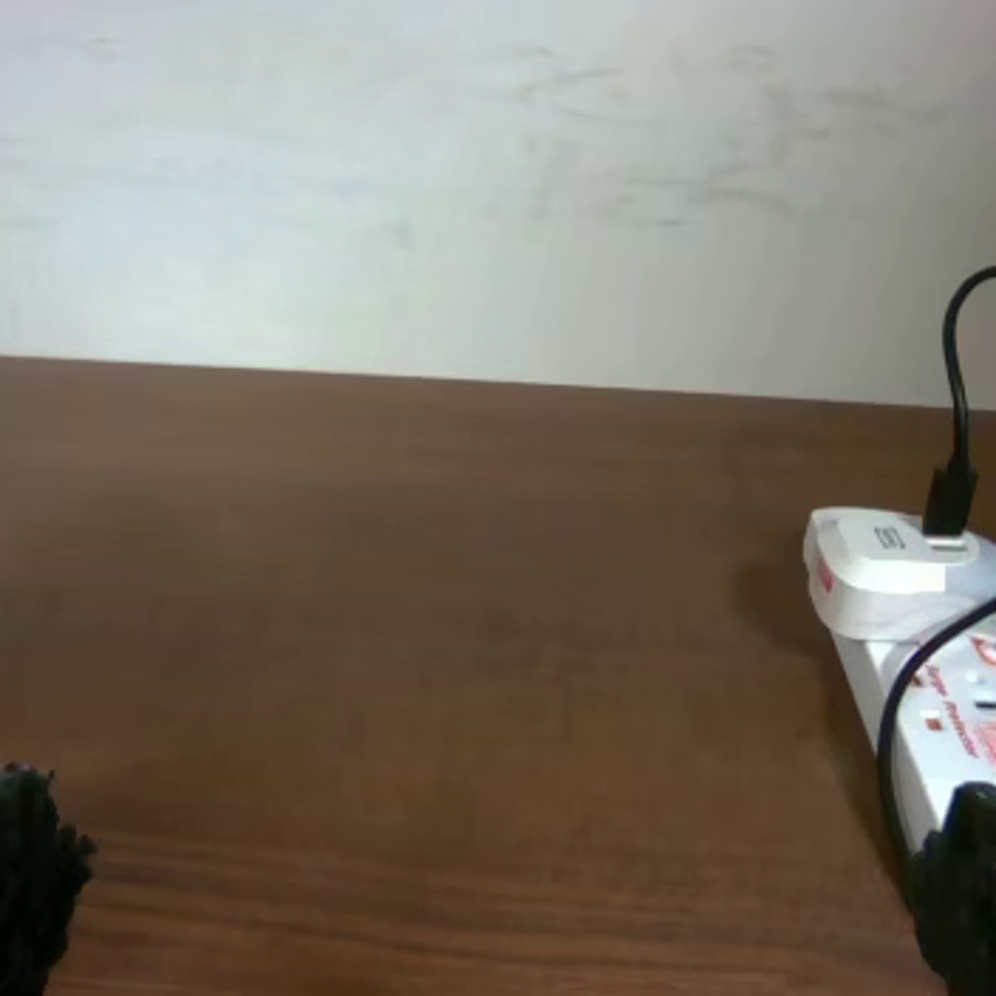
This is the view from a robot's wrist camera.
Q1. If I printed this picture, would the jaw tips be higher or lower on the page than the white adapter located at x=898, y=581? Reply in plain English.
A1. In the picture, the jaw tips appear lower than the white adapter located at x=898, y=581.

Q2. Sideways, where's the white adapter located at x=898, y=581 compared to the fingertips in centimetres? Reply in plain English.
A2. Taken left-right from the claw, the white adapter located at x=898, y=581 is located 14.7 centimetres right.

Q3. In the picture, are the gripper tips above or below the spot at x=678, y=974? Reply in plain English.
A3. The gripper tips appear above the spot at x=678, y=974 in the picture.

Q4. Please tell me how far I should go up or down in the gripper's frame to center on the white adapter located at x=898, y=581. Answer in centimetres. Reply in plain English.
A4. The gripper's vertical error to the white adapter located at x=898, y=581, expressed in its own frame, is 10.5 centimetres down.

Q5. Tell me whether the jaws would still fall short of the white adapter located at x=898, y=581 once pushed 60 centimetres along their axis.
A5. No

